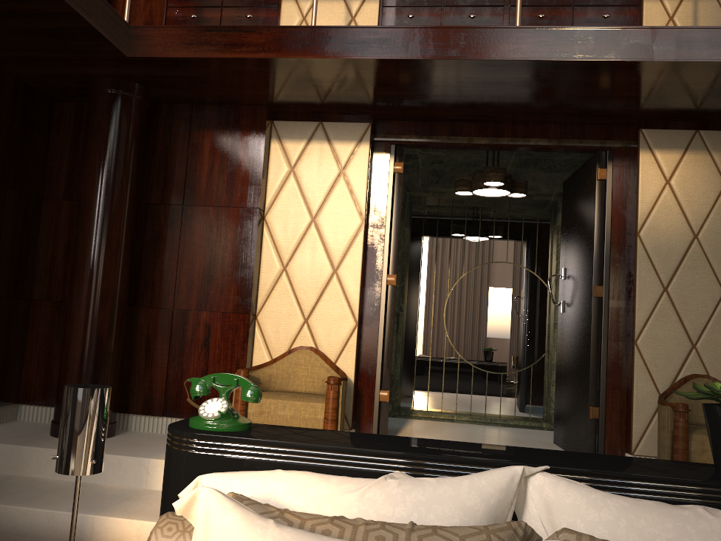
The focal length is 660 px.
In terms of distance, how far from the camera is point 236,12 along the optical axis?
407cm

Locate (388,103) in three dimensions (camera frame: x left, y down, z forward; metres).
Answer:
(-0.16, -0.93, 3.66)

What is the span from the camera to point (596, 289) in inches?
147

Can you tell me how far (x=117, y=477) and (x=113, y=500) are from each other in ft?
0.87

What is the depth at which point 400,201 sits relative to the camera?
3934 millimetres

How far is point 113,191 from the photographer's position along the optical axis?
350 cm

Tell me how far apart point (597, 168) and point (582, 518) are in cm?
302

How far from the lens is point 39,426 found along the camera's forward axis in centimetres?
366

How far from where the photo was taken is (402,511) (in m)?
1.15

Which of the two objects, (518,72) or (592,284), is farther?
(592,284)

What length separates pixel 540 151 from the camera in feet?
12.8

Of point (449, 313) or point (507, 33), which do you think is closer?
point (507, 33)

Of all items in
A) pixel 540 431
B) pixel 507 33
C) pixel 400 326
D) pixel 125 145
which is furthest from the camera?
pixel 400 326

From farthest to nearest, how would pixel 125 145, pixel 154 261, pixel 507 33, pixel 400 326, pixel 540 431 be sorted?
pixel 400 326, pixel 540 431, pixel 154 261, pixel 125 145, pixel 507 33

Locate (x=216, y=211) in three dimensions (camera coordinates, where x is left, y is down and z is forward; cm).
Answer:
(84, -34, 378)

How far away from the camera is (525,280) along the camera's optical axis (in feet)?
18.0

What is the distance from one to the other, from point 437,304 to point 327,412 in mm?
2568

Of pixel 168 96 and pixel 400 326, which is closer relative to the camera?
pixel 168 96

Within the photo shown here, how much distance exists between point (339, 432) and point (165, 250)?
2467 mm

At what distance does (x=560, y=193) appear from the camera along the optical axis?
5255mm

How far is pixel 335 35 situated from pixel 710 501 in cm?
253

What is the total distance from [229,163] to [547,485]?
2990 millimetres

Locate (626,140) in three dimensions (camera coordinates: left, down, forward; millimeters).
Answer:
(-1514, -737, 3740)
